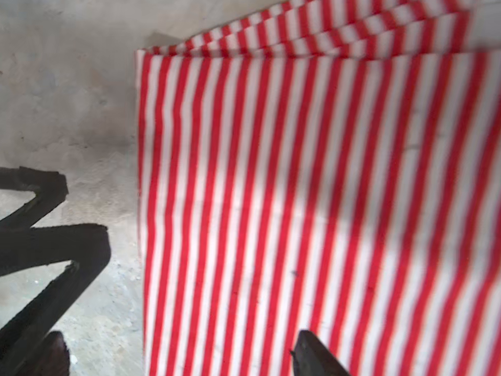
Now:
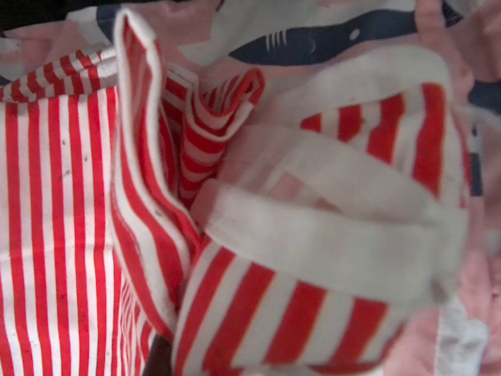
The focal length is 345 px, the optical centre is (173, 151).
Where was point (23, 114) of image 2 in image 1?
moved
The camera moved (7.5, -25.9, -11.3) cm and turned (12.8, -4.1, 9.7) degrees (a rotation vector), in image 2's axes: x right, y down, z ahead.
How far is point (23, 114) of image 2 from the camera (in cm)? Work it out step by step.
Same point in image 1: it moved, so can't triangulate
Depth ≈ 16.4 cm
